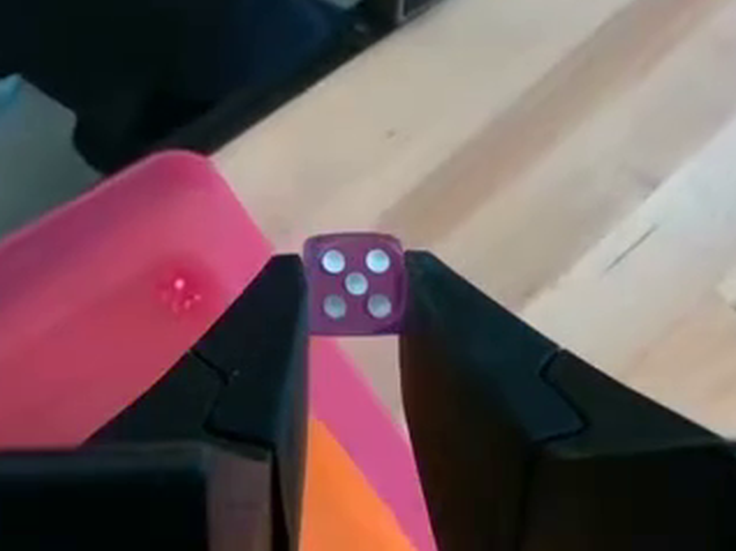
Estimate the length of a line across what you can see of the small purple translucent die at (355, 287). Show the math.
Real span ~ 1.4 cm
Opposite edges: (351, 232), (359, 334)
Span in pixels = sqrt((359 - 351)**2 + (334 - 232)**2) = 102 px
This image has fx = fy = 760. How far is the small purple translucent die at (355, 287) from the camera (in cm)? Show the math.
Depth = focal length * real span / span in pixels = 760 * 1.4 / 102 = 10.4 cm
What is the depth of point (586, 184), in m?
0.348
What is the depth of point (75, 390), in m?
0.295
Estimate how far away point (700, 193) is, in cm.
34.7
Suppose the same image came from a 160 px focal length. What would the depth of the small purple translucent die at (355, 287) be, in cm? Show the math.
Depth = focal length * real span / span in pixels = 160 * 1.4 / 102 = 2.2 cm
